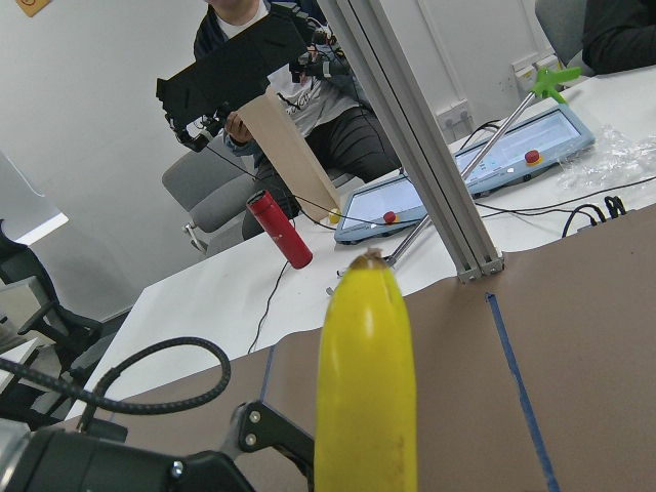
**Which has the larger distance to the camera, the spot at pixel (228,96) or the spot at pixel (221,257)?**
the spot at pixel (221,257)

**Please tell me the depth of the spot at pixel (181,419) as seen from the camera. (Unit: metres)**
0.85 meters

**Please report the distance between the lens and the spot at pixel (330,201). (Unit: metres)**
1.38 meters

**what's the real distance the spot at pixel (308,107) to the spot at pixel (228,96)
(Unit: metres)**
0.49 meters

